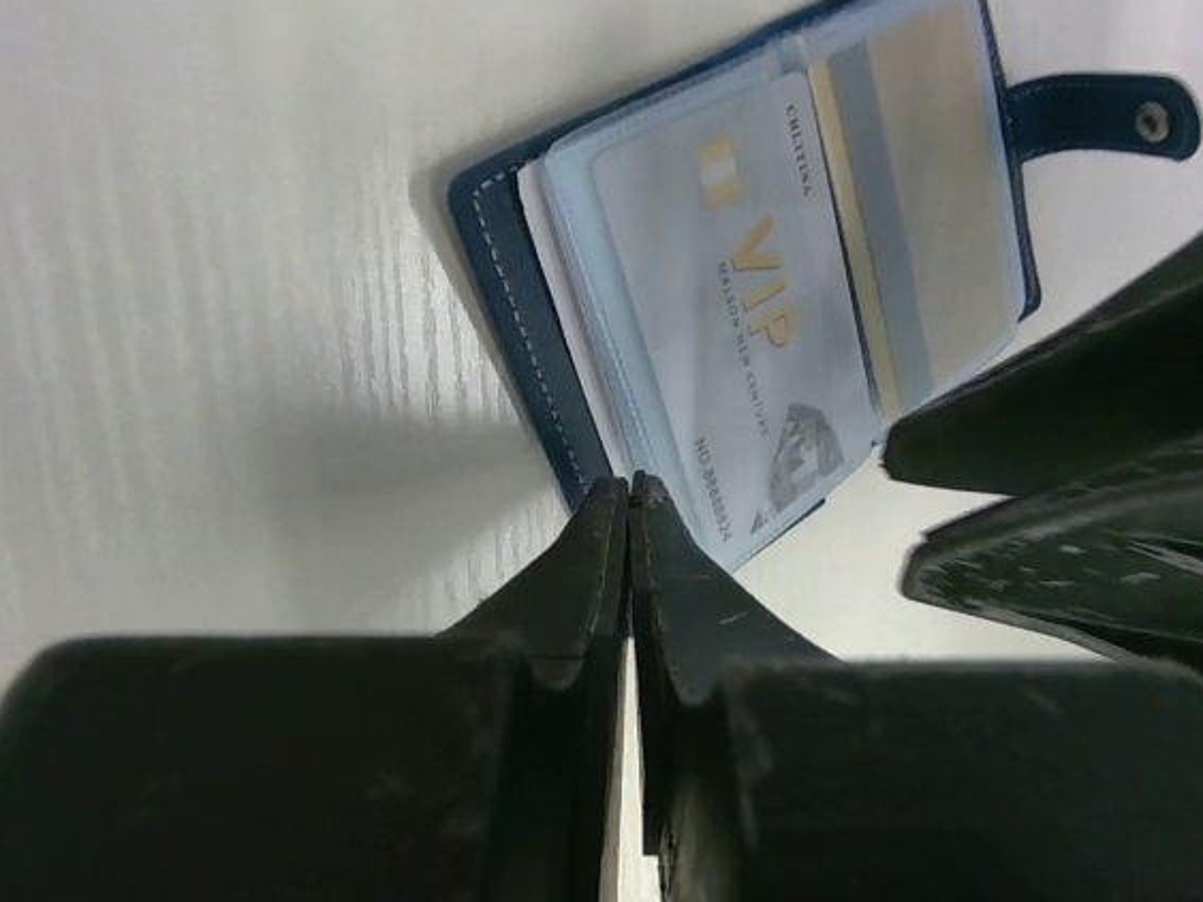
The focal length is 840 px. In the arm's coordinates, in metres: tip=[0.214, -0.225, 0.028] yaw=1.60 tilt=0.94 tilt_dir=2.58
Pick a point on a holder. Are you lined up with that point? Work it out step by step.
Holder: pixel (518, 304)
Where the gripper would land if lowered straight down: (573, 478)
Offset right in the image: about -0.012 m
Offset up in the image: about 0.034 m
Image right, in the arm's axes = (cos(yaw), sin(yaw)) = (cos(1.60), sin(1.60)) = (-0.029, 1.000)
Image up, in the arm's axes = (-sin(yaw), cos(yaw)) = (-1.000, -0.029)
Move = offset right * image right + offset up * image up = -0.012 * (-0.029, 1.000) + 0.034 * (-1.000, -0.029) = (-0.034, -0.013) m
Target = tip + move = (0.214, -0.225) + (-0.034, -0.013) = (0.180, -0.238) m
Length of the move = sqrt((-0.034)^2 + (-0.013)^2) = 0.036 m
Lined up (within 0.02 m)? 0.036 >= 0.02, so no
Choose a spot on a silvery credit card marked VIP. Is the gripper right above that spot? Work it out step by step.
Silvery credit card marked VIP: pixel (753, 293)
Where the gripper would land if lowered straight down: (573, 478)
Offset right in the image: about 0.042 m
Offset up in the image: about 0.035 m
Image right, in the arm's axes = (cos(yaw), sin(yaw)) = (cos(1.60), sin(1.60)) = (-0.029, 1.000)
Image up, in the arm's axes = (-sin(yaw), cos(yaw)) = (-1.000, -0.029)
Move = offset right * image right + offset up * image up = 0.042 * (-0.029, 1.000) + 0.035 * (-1.000, -0.029) = (-0.036, 0.041) m
Target = tip + move = (0.214, -0.225) + (-0.036, 0.041) = (0.178, -0.184) m
Length of the move = sqrt((-0.036)^2 + 0.041^2) = 0.055 m
Lined up (within 0.02 m)? 0.055 >= 0.02, so no
